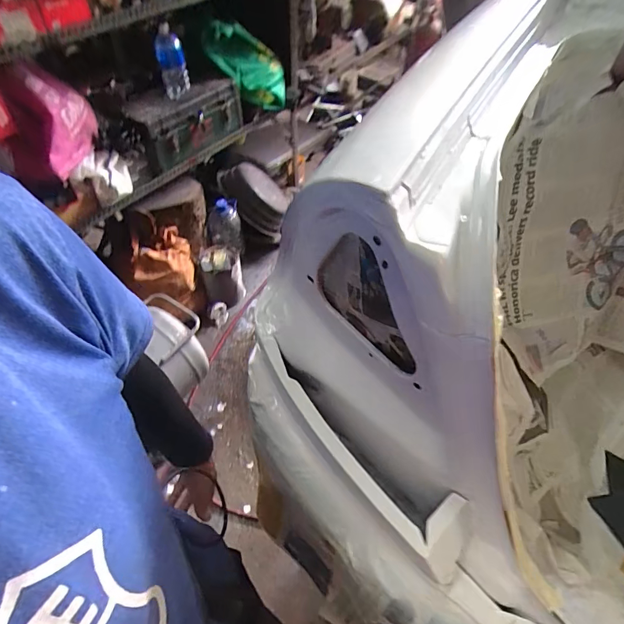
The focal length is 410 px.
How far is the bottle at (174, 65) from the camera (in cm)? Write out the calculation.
Edges: (161, 22), (181, 95)
Physical size ≈ 25.2 cm
Apparent size = √((181 − 161)² + (95 − 22)²) = 76 px
Depth = focal length × physical size ÷ apparent size = 410 × 25.2 ÷ 76 = 135.9 cm
